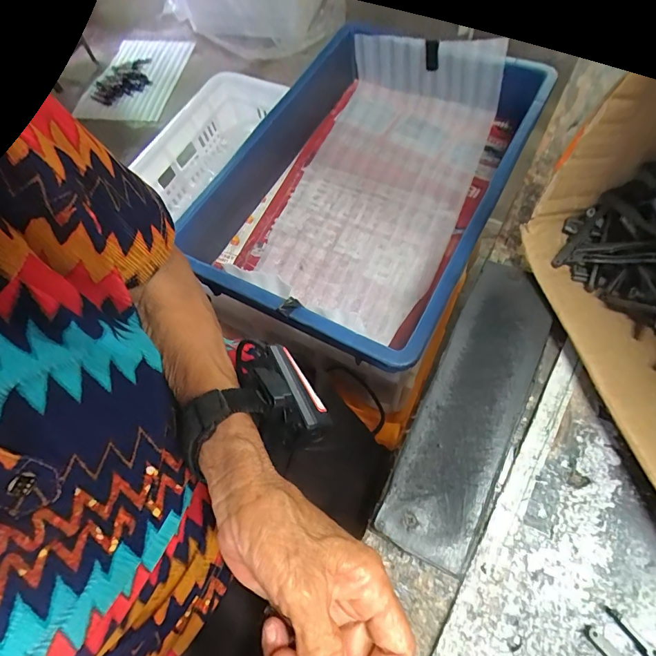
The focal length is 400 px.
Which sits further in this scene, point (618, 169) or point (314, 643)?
point (618, 169)

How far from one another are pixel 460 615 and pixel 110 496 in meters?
0.207

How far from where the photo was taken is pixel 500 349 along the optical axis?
0.906 ft

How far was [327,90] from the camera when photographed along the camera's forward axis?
530 mm

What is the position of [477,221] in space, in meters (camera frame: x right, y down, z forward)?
(0.139, -0.099, 0.372)

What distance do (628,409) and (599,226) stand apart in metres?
0.129

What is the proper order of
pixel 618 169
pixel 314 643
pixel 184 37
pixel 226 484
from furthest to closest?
pixel 184 37, pixel 618 169, pixel 226 484, pixel 314 643

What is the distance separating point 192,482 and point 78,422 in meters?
0.099

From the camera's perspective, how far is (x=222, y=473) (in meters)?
0.219

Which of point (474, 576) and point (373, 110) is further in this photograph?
point (373, 110)

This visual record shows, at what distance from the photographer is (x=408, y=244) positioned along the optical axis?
45.6 centimetres

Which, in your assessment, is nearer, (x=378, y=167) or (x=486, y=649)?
(x=486, y=649)

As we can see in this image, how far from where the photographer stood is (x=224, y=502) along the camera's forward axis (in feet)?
0.694

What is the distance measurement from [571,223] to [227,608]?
1.318ft

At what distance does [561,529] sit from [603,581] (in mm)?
31

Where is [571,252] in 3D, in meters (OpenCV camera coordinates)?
(0.172, -0.053, 0.284)

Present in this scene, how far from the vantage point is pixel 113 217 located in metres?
0.232

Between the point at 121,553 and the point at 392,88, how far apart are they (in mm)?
568

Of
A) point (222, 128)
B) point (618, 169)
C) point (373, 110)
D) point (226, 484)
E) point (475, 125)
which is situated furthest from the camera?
point (222, 128)

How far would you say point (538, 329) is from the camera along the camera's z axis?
278 mm

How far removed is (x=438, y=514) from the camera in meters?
0.242

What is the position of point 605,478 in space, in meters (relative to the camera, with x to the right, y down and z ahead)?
(0.174, 0.094, 0.251)

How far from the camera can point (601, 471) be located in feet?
0.827
